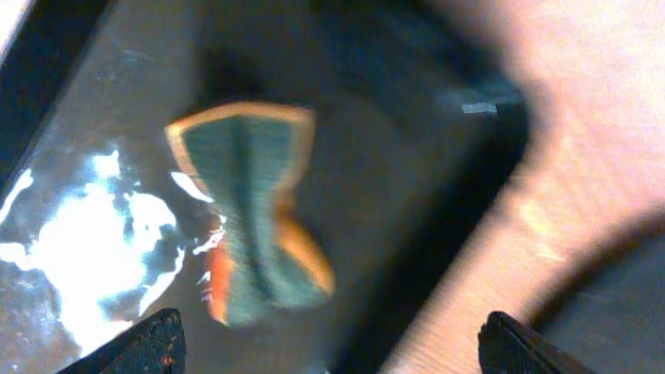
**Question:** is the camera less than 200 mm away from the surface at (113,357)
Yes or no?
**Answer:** yes

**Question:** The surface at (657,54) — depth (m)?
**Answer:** around 0.248 m

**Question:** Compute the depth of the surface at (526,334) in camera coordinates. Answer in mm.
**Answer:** around 79 mm

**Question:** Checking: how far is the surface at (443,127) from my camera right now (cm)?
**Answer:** around 21.1 cm

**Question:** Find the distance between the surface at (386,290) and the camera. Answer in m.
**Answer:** around 0.228 m

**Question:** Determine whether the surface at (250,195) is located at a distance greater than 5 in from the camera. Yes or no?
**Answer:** yes

